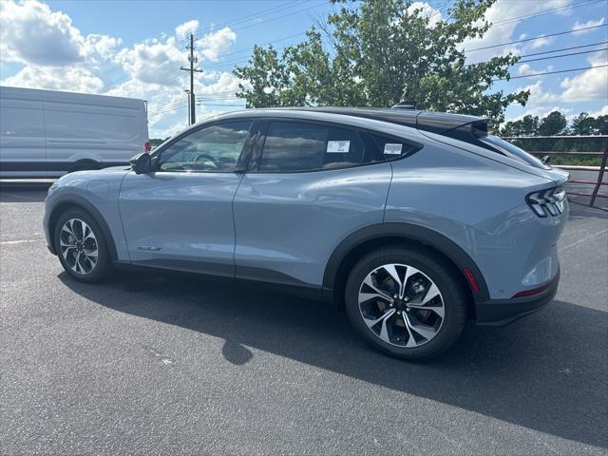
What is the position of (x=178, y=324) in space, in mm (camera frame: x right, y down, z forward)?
(-979, 750, 3596)

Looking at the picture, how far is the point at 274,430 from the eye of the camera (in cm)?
235

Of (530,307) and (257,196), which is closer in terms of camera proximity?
(530,307)

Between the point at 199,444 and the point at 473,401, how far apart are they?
1554 mm

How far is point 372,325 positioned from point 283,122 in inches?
65.1

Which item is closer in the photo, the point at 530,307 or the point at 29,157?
the point at 530,307

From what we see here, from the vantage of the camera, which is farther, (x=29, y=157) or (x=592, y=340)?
(x=29, y=157)

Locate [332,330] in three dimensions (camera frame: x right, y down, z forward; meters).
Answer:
(0.23, 0.79, 3.60)

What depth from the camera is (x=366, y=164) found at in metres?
3.17

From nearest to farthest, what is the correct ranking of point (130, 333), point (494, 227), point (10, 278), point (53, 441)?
point (53, 441) → point (494, 227) → point (130, 333) → point (10, 278)

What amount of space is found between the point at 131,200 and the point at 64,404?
76.8 inches

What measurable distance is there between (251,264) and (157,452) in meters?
1.58

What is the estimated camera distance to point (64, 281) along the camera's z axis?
14.8 feet

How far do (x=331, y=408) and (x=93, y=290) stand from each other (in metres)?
2.78

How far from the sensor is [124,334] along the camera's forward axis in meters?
3.38

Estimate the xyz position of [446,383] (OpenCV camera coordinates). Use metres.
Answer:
(0.88, 0.96, 2.87)

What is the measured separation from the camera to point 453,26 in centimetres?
1498

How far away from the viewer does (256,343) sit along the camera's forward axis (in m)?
3.31

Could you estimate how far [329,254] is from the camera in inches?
126

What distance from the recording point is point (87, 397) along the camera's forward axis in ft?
8.43

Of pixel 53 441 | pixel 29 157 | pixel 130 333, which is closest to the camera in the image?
pixel 53 441

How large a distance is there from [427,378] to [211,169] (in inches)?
88.7

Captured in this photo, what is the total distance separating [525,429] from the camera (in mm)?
2410
